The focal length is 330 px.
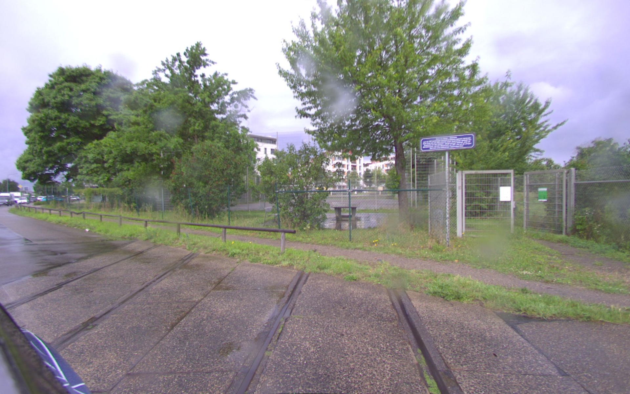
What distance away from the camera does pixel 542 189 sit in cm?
1085

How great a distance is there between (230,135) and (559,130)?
22.7 m

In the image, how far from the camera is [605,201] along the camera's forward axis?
9048mm

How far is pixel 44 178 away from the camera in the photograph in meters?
36.8

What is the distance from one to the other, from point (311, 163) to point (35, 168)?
33.8 metres

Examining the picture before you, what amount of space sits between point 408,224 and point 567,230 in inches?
182

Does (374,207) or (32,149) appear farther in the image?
(32,149)

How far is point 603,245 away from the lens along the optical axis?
8308 millimetres

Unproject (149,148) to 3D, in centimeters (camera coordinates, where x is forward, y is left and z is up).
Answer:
(2159, 1062, 306)

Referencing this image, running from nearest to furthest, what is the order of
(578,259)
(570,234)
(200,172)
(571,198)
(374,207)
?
(578,259), (570,234), (571,198), (200,172), (374,207)

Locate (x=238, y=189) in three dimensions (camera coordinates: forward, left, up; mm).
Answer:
(17647, 3867, 307)

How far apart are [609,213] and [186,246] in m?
11.1

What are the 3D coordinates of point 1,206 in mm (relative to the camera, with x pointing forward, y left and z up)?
(58208, 54826, -1870)

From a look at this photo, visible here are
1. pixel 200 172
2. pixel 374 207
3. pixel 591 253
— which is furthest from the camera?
pixel 374 207

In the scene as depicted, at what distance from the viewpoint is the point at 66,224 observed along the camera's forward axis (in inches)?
663

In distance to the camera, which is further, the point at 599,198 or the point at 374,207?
the point at 374,207

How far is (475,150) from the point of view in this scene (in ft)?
24.3

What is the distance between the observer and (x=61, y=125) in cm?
2895

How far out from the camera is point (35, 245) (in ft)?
35.2

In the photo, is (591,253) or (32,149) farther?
(32,149)

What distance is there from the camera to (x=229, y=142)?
2075cm

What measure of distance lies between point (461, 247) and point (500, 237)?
3.98m

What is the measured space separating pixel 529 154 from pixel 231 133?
1642 centimetres
